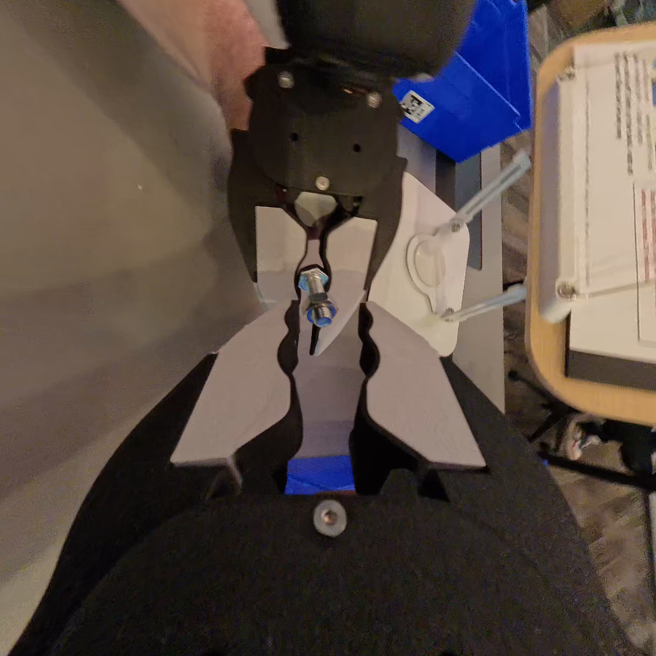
The distance from the camera to the spot at pixel (238, 15) is sixteen centimetres.
The distance from the camera to the spot at pixel (257, 196) is fourteen centimetres.
The distance from the camera to the spot at pixel (13, 107) is nineteen centimetres.
The distance from the camera to the spot at pixel (337, 405) is twenty-nine centimetres.
The distance from the camera to the spot at pixel (337, 201) is fifteen centimetres.
